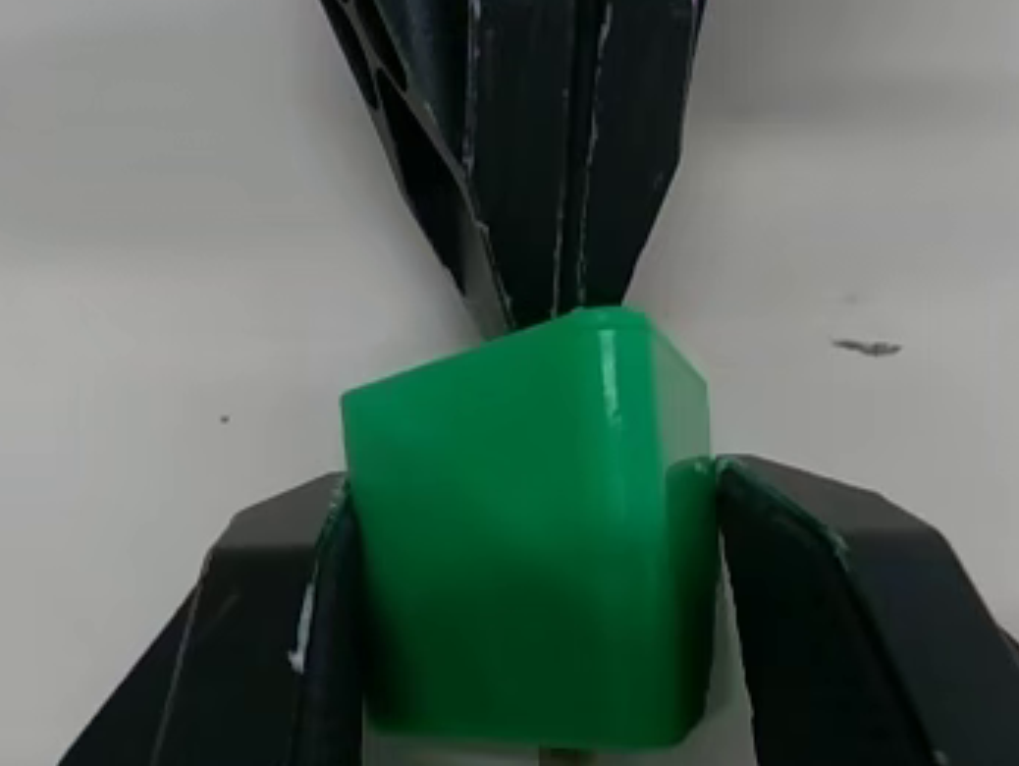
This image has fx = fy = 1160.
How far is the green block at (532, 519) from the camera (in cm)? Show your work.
Actual size ~ 2.9 cm
Edges: (518, 334), (551, 748)
Size in pixels = sqrt((551 - 518)**2 + (748 - 334)**2) = 415 px
Depth = focal length * actual size / size in pixels = 1160 * 2.9 / 415 = 8.1 cm
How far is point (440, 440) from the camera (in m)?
0.09
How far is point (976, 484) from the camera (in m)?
0.11
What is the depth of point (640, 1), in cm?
8.9
